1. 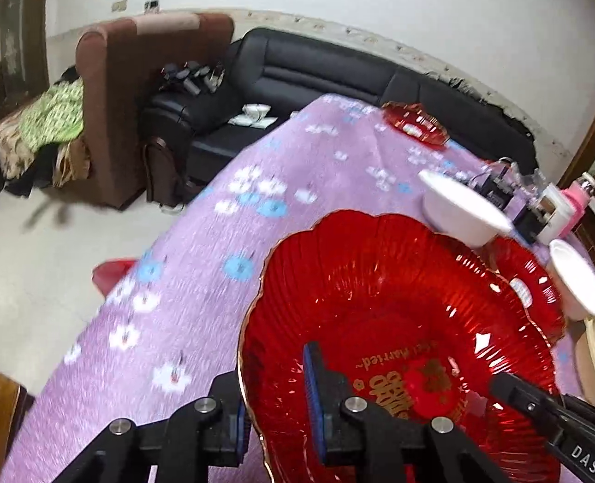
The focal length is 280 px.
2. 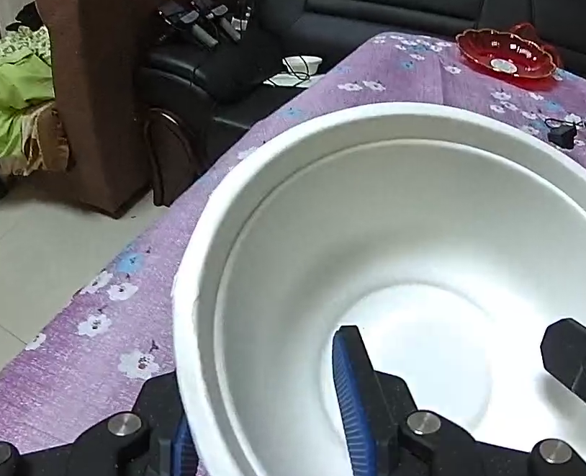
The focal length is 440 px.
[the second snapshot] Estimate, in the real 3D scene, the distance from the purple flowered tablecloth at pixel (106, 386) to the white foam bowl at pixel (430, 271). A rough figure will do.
approx. 169 millimetres
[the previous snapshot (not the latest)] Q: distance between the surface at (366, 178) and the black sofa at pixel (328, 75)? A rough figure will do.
approx. 1201 millimetres
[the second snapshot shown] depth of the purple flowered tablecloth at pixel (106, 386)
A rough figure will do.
approx. 208 millimetres
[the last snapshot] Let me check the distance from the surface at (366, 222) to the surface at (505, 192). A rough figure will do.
approx. 51 millimetres
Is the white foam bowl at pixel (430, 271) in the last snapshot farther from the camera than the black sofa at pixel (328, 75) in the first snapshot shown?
no
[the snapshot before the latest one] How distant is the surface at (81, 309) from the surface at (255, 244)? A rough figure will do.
approx. 1071 millimetres
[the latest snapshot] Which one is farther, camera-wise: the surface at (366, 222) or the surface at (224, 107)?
the surface at (224, 107)
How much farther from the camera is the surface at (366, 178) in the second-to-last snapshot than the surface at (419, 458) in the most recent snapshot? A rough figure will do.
277 millimetres
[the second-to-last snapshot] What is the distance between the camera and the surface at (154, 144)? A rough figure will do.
approx. 1099 millimetres
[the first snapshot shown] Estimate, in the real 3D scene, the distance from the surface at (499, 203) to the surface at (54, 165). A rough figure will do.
approx. 1686 millimetres
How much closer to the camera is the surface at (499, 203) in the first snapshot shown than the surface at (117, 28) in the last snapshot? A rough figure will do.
711 millimetres
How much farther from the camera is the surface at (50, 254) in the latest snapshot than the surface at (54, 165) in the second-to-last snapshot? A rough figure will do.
384 millimetres
